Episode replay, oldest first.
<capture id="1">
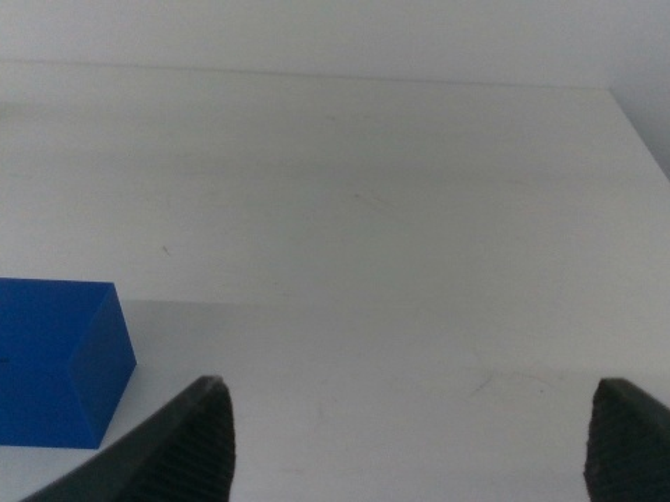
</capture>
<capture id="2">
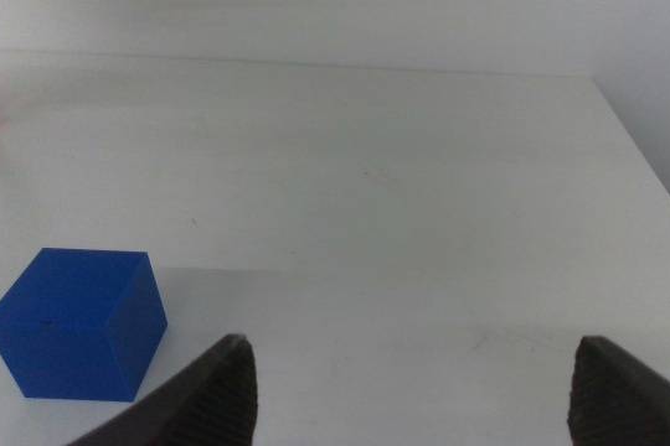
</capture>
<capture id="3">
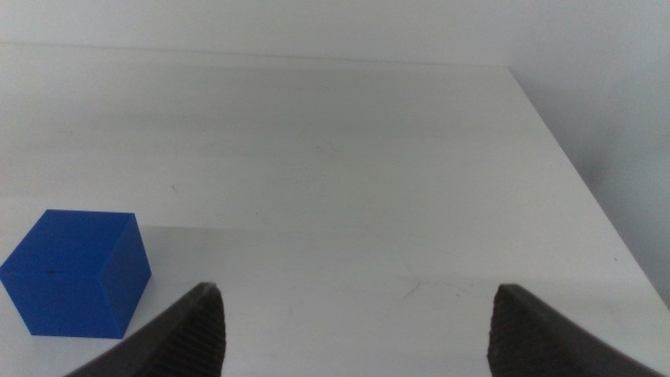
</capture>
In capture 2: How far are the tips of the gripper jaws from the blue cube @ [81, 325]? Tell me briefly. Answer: Measured from the fingertips, the blue cube @ [81, 325] is 0.182 m away.
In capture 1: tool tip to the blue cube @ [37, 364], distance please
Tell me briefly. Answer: Straight-line range from the fingertips to the blue cube @ [37, 364]: 0.182 m.
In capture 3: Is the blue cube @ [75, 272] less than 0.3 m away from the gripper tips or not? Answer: Yep.
